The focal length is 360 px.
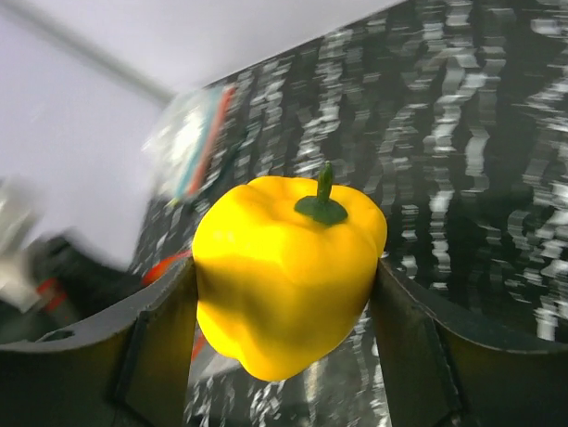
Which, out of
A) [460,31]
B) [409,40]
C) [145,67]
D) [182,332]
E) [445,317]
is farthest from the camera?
[145,67]

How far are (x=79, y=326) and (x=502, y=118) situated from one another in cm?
46.3

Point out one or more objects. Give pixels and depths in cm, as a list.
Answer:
- yellow toy pepper [287,269]: 12.0 cm

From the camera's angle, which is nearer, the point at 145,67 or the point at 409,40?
the point at 409,40

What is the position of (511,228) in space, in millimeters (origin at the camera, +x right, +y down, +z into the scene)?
(236, 16, 367)

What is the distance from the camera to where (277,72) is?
731 millimetres

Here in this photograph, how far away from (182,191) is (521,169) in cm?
61.8

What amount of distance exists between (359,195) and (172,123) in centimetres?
84.3

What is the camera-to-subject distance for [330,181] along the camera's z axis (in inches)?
5.44

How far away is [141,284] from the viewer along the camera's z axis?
1.023 ft

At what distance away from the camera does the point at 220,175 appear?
74.7 cm

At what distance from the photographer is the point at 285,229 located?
12.5 cm

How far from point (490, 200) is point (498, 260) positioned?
0.067 metres

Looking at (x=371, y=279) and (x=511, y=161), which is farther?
(x=511, y=161)

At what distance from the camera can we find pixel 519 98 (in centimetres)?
40.3

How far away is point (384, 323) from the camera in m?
0.119

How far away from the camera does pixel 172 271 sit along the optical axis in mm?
124

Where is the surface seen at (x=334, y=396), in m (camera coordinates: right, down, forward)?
(0.062, 0.223, 0.436)
